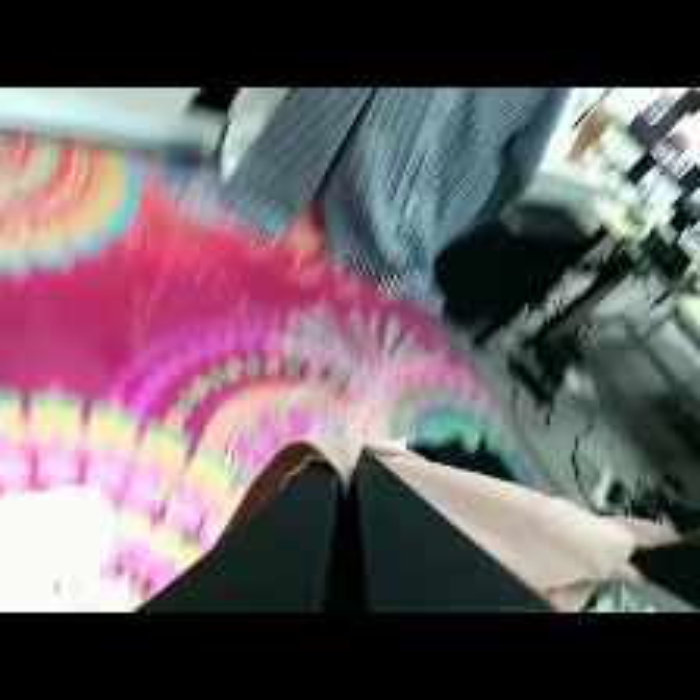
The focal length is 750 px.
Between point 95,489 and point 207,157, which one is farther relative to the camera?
point 207,157

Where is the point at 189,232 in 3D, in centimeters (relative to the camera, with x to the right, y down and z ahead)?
(-18.8, -17.7, 102.7)

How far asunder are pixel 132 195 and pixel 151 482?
0.43 metres

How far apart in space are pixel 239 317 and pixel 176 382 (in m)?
0.17

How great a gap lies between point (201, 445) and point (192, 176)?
0.47m

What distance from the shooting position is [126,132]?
1073mm

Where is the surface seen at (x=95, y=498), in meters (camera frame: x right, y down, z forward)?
(-0.217, 0.128, 0.705)

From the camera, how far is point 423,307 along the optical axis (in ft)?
4.21

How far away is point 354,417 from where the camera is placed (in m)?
1.00

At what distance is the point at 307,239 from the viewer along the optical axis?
1198 millimetres

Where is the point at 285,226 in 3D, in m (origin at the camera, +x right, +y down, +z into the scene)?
(-0.064, -0.213, 1.181)

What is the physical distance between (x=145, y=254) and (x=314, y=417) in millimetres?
296

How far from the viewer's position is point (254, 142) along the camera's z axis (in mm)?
1151

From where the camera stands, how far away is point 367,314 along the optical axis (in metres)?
1.17

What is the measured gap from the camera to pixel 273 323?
1021 mm

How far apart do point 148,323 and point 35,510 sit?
28.8 cm

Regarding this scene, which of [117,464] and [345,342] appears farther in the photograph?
[345,342]

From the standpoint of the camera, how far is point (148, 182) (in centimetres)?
103.9

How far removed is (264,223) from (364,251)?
185mm

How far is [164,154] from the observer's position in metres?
1.10

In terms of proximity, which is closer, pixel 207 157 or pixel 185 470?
pixel 185 470
